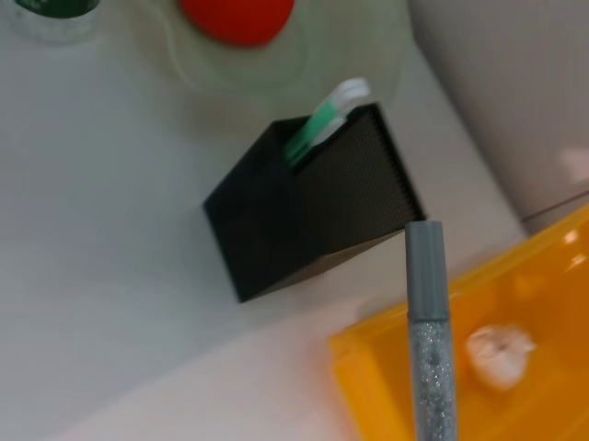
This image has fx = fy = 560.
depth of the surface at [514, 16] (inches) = 17.8
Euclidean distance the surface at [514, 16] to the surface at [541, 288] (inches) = 8.6
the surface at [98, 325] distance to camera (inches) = 12.2
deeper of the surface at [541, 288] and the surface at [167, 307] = surface at [541, 288]
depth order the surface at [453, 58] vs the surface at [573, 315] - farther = surface at [453, 58]
